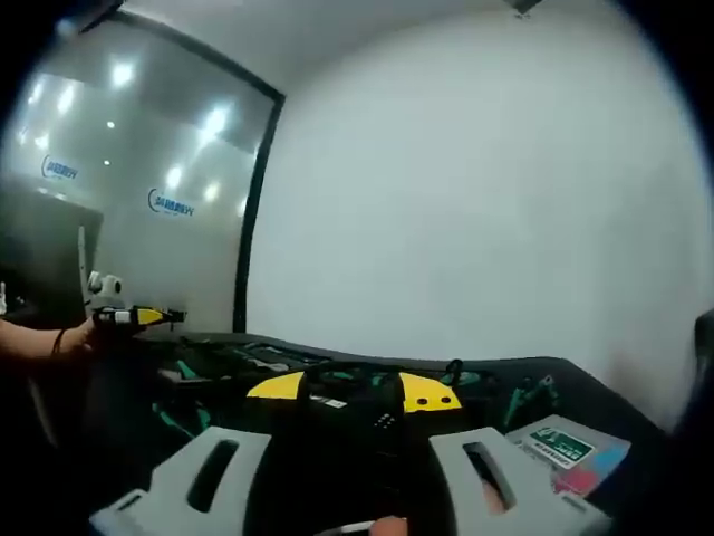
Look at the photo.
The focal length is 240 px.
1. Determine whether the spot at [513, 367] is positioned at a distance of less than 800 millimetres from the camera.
Yes
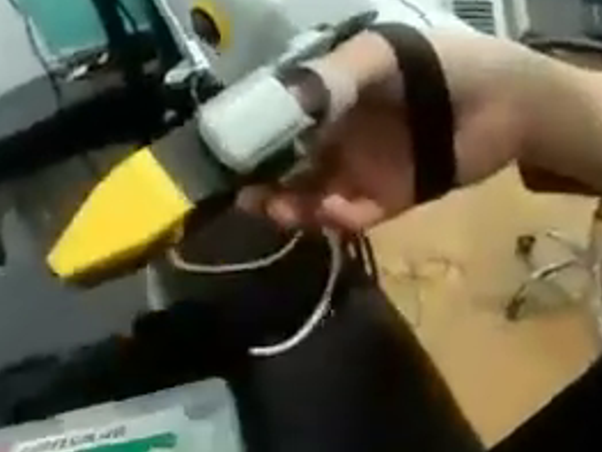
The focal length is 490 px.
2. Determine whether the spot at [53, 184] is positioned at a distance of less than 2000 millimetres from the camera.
Yes
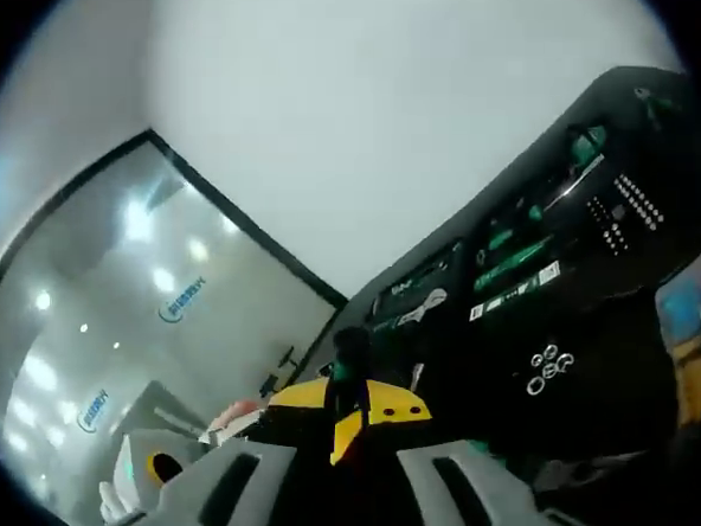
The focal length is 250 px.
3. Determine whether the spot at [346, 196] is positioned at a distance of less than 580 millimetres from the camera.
No
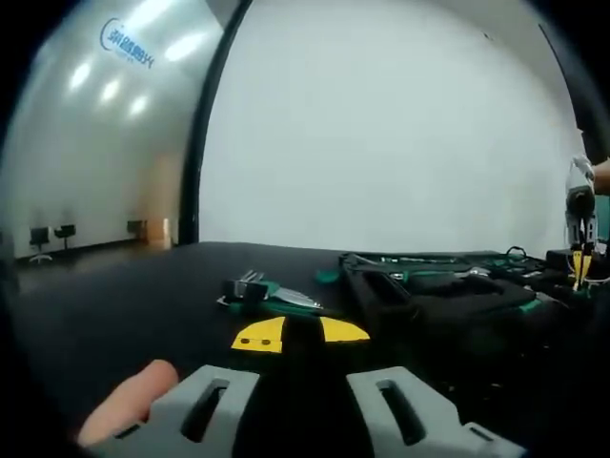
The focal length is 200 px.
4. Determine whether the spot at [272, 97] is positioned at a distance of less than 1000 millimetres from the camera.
Yes
